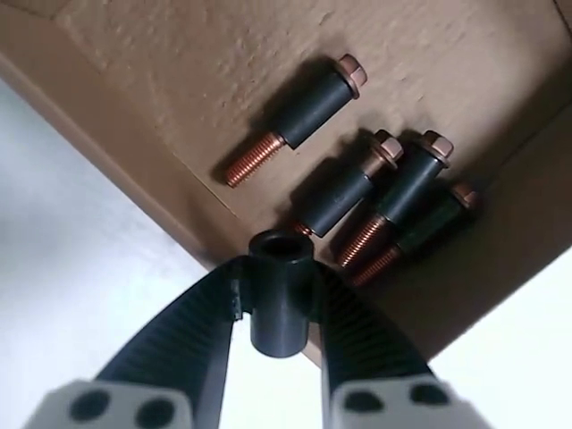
### Work out how far the spot at pixel (435, 414) is from the camera's viewpoint.
1) 6.9 centimetres 2) 12.6 centimetres
1)

### Determine whether the black sleeve at (279, 313) or the spot at pixel (65, 17) is closer to the camera.
1) the spot at pixel (65, 17) 2) the black sleeve at (279, 313)
2)

### Please determine whether the spot at pixel (136, 23) is closer to the camera than the spot at pixel (7, 73).
1) Yes 2) No
2)

### Can you tell me whether the spot at pixel (110, 353) or the spot at pixel (531, 244) is closer to the camera?
1) the spot at pixel (531, 244) 2) the spot at pixel (110, 353)
1)

### Quick check: how far is the spot at pixel (136, 23) from the black sleeve at (279, 313)?
1) 7.1 centimetres 2) 12.9 centimetres
2)

### How far back from the lens is the spot at pixel (140, 218)?
1) 51.3 centimetres 2) 18.6 centimetres 3) 85.1 centimetres 4) 30.9 centimetres
2)

### Give me the direct distance from the spot at pixel (7, 73) to the spot at pixel (140, 218).
1) 17.2 centimetres 2) 8.2 centimetres 3) 1.8 centimetres 4) 3.9 centimetres
2)

### How far from the spot at pixel (435, 414) is the spot at pixel (65, 17)?
1) 18.4 centimetres 2) 8.5 centimetres 3) 87.6 centimetres 4) 40.2 centimetres
1)

